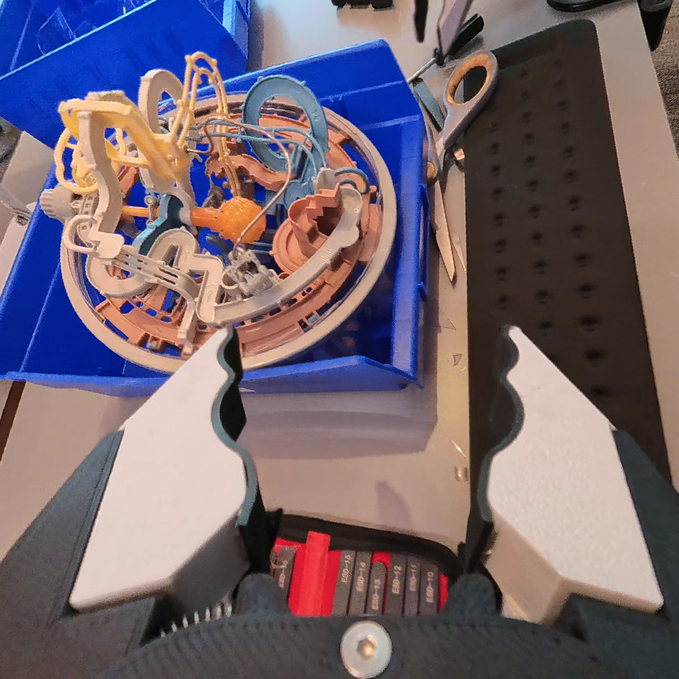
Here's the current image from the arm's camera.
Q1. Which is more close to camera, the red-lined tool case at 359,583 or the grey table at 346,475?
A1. the red-lined tool case

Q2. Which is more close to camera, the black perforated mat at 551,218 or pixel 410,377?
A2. pixel 410,377

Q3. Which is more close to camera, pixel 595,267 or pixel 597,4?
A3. pixel 595,267

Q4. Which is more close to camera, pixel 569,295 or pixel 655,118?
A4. pixel 569,295

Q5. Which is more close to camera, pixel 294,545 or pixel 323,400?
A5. pixel 294,545

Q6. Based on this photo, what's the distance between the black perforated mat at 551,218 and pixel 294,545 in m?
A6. about 0.272 meters

